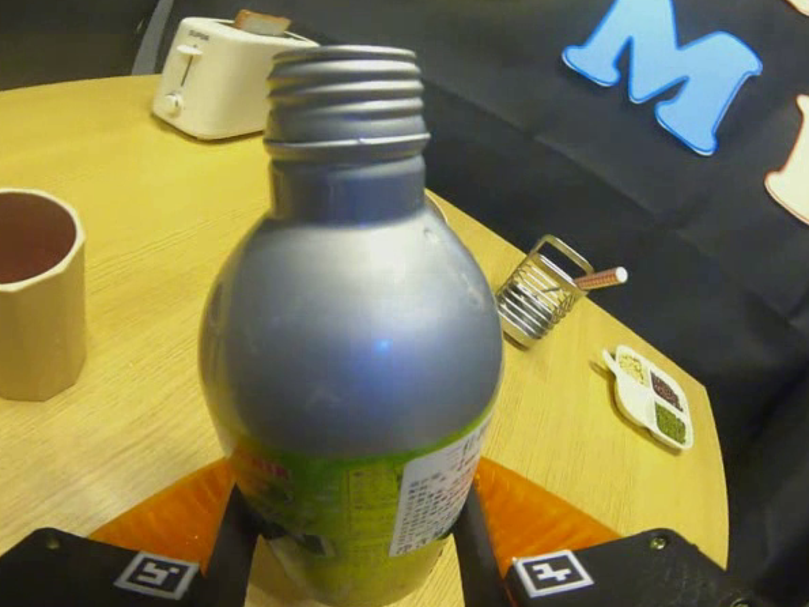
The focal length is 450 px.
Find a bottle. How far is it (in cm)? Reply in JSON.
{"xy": [352, 319], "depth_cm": 6.9}
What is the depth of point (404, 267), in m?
0.074
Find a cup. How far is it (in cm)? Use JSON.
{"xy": [7, 237], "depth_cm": 20.6}
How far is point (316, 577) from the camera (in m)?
0.110
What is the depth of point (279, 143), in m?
0.072
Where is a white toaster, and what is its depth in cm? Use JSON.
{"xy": [214, 97], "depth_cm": 49.7}
